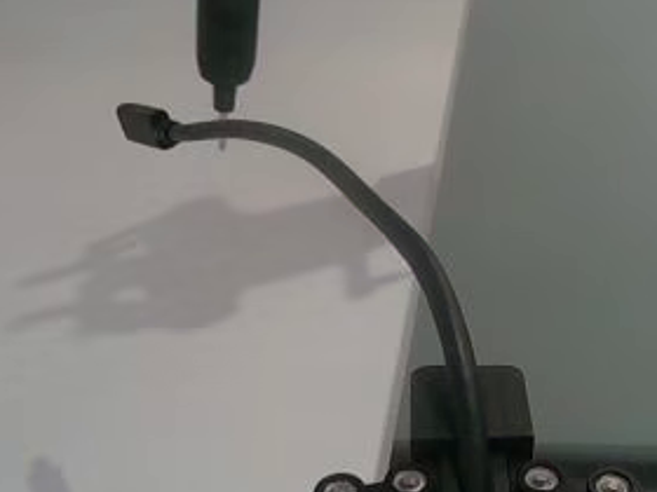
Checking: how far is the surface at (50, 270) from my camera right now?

48.7 centimetres

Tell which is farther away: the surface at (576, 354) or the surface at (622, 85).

The surface at (576, 354)

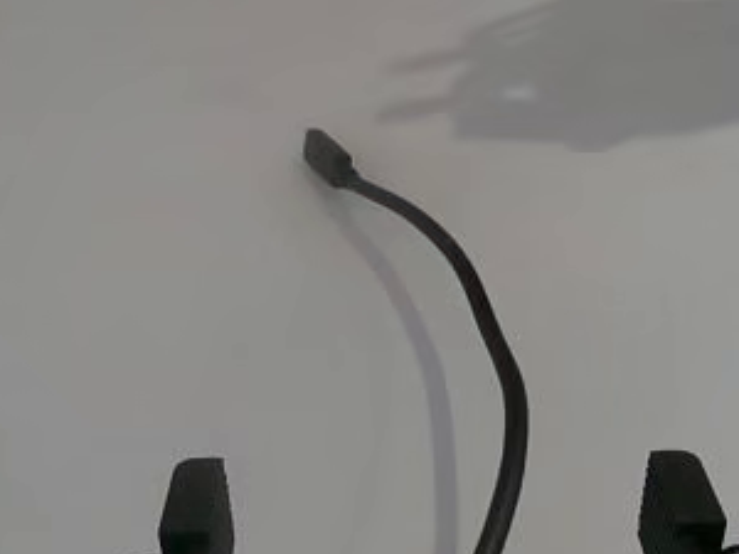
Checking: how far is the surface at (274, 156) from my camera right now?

39.2 centimetres

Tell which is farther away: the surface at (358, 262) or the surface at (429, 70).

The surface at (429, 70)

